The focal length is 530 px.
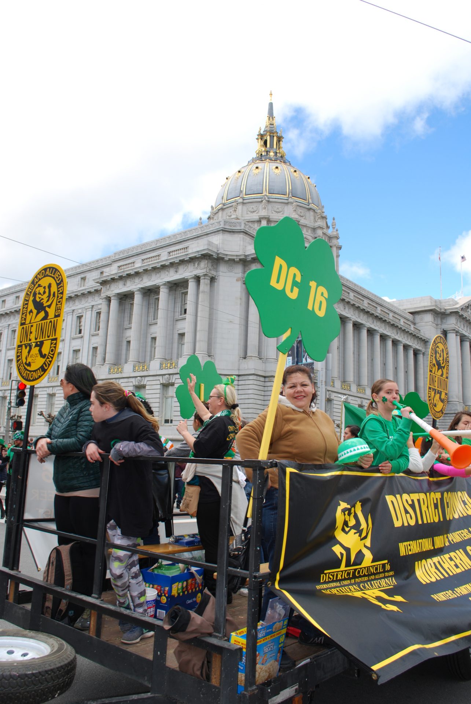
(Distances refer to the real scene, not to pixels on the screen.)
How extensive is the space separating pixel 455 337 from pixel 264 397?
36269mm

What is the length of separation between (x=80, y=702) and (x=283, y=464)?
1495mm

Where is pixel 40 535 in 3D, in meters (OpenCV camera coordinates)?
(-1.57, 1.48, 4.26)

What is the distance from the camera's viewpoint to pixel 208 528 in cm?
434

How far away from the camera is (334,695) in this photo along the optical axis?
357 cm

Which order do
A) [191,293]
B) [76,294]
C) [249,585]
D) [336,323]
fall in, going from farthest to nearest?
[76,294], [191,293], [336,323], [249,585]

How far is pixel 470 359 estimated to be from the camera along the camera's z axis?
72.1 metres

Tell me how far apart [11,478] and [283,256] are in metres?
2.60

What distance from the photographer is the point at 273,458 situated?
3.70 meters

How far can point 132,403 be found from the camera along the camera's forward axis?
162 inches

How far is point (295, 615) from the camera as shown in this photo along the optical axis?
3266 mm

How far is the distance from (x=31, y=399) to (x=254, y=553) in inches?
116

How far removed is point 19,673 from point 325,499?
5.59 feet

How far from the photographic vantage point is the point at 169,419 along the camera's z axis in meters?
44.8

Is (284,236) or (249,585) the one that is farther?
(284,236)

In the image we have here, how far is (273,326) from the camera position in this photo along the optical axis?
3312 mm

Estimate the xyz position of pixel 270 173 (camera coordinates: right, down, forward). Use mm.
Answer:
(4293, -22031, 65188)

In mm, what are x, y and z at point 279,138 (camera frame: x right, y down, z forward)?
(6291, -30539, 75625)

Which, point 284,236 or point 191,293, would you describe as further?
point 191,293

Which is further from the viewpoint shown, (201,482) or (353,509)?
(201,482)

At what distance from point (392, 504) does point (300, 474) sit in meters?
1.13

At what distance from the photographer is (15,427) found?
12773mm

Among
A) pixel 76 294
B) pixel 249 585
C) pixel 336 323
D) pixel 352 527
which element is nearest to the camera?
pixel 249 585
